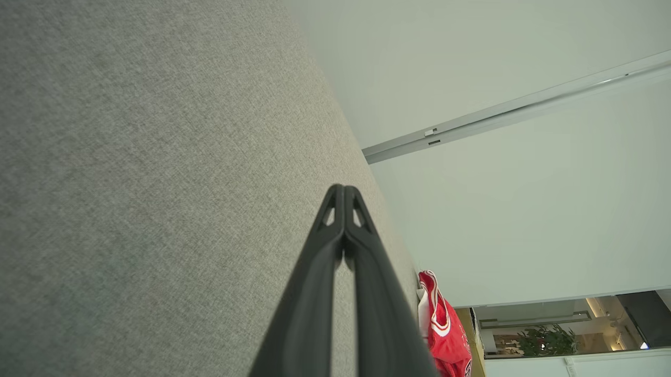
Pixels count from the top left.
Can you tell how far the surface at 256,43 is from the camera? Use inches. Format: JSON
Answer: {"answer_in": 9.6}
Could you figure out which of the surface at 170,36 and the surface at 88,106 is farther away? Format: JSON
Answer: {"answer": "surface at 170,36"}
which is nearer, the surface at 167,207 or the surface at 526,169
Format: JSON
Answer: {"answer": "surface at 167,207"}
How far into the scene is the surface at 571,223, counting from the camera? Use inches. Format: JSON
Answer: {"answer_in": 32.1}
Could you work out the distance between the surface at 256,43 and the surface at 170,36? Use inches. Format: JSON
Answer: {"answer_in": 3.8}
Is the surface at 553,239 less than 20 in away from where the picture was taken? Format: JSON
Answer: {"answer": false}
